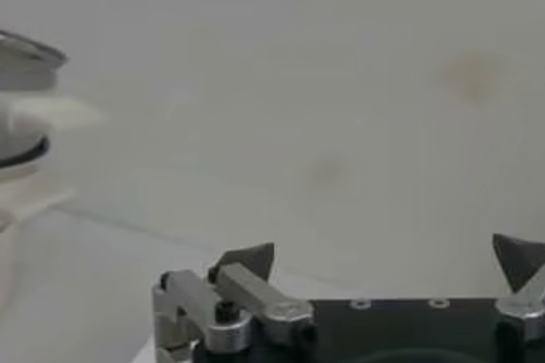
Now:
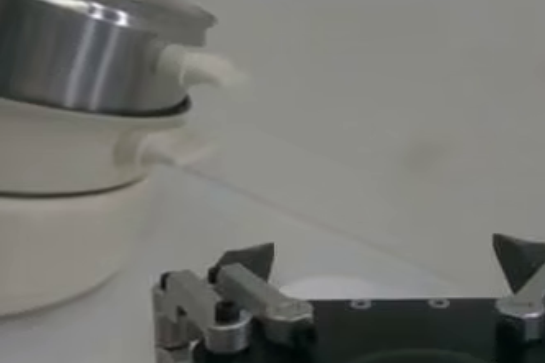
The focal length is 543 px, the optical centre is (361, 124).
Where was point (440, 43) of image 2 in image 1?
[335, 60]
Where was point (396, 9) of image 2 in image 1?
[288, 30]
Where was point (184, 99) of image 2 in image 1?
[40, 142]
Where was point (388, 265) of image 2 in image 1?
[306, 285]
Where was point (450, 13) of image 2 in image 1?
[342, 30]
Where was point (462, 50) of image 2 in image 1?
[357, 64]
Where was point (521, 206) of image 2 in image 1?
[433, 210]
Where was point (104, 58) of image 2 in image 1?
out of view
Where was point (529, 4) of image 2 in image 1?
[417, 13]
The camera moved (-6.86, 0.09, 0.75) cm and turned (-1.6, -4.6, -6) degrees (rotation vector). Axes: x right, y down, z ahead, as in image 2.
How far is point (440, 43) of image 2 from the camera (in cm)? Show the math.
In image 1: (335, 60)
Lens distortion: small
Corrected for the turn = (335, 60) rotated by (1.6, 4.6, 6) degrees = (386, 45)
Parallax in x = 386 - 440 = -54 px
Pixels from centre = 386 - 361 = 25 px
Depth = (focal length * move right - pixels from centre * move ahead) / parallax = (543 * (-6.86) - 25 * 0.75) / (-54) = (-3724.98 - 18.75) / (-54) = -3743.73 / (-54) = 69.3 cm
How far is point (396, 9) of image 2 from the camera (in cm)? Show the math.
In image 1: (288, 30)
Lens distortion: small
Corrected for the turn = (288, 30) rotated by (1.6, 4.6, 6) degrees = (343, 10)
Parallax in x = 343 - 396 = -53 px
Pixels from centre = 343 - 361 = -18 px
Depth = (focal length * move right - pixels from centre * move ahead) / parallax = (543 * (-6.86) - (-18) * 0.75) / (-53) = (-3724.98 - (-13.5)) / (-53) = -3711.48 / (-53) = 70.0 cm
